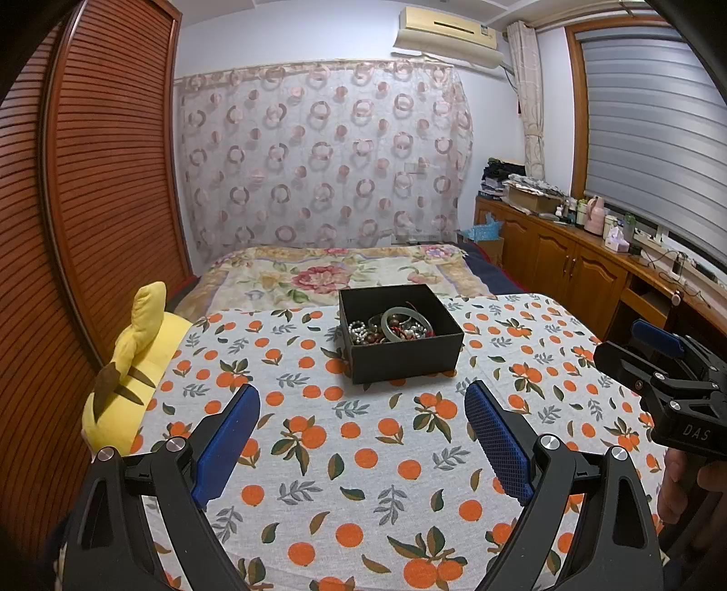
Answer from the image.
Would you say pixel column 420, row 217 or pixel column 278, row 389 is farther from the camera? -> Pixel column 420, row 217.
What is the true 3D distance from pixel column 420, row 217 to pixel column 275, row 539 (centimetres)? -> ~229.0 cm.
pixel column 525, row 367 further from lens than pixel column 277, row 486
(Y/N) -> Y.
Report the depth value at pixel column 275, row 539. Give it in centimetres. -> ~15.4 cm.
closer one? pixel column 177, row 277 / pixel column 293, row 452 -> Pixel column 293, row 452.
